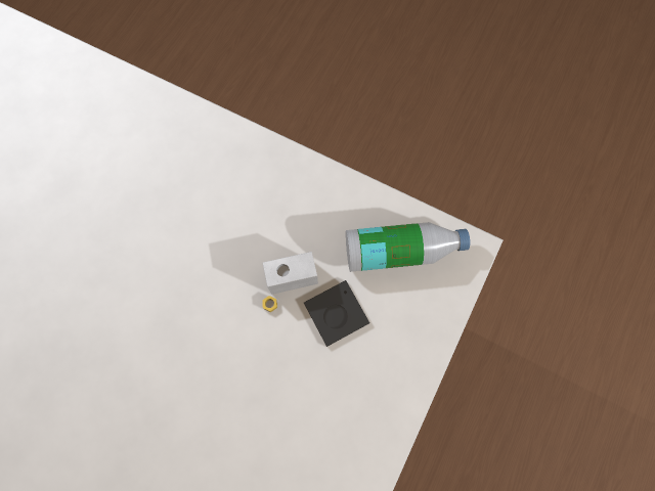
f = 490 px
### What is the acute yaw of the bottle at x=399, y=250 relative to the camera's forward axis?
85°.

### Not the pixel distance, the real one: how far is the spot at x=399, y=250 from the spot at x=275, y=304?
18.6 centimeters.

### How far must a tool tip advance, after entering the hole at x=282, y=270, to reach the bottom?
1.0 centimeters.

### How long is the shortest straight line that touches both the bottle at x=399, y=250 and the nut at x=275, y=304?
10.9 centimeters.

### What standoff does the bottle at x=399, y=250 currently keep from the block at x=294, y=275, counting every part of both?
4.6 centimeters.

